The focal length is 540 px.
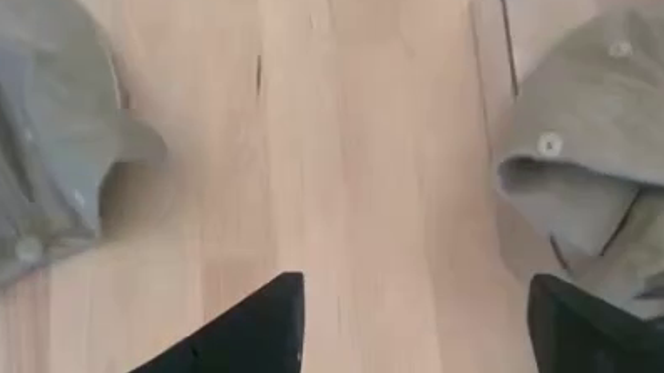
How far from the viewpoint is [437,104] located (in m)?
0.368

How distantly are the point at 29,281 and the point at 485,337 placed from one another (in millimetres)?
286

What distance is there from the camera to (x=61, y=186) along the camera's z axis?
30.8cm

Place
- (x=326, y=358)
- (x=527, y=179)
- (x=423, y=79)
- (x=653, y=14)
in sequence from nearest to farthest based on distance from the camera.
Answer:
(x=527, y=179) < (x=653, y=14) < (x=326, y=358) < (x=423, y=79)

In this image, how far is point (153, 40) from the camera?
1.269 feet

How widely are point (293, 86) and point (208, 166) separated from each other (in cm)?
7.9

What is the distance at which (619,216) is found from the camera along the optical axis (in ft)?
0.641

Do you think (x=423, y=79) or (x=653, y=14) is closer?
(x=653, y=14)

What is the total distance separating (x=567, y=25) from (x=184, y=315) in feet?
1.066

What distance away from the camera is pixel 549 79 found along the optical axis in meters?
0.211

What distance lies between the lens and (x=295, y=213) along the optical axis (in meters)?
0.350

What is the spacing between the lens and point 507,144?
0.653 feet

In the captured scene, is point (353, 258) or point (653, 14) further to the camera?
point (353, 258)

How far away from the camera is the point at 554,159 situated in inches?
7.57

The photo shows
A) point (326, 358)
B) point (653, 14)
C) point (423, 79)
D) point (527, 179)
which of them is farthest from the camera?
point (423, 79)

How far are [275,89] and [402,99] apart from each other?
8.6 cm

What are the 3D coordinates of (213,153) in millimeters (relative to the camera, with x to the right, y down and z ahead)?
(-77, -22, 363)

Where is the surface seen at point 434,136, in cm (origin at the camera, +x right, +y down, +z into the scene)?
(6.8, -3.3, 36.2)

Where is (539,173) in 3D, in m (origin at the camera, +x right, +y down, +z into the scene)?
(0.079, -0.005, 0.203)

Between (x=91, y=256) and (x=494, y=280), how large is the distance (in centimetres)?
25.4

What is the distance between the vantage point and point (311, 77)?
376 millimetres

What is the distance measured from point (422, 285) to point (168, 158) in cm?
18.4

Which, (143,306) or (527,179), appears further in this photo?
(143,306)
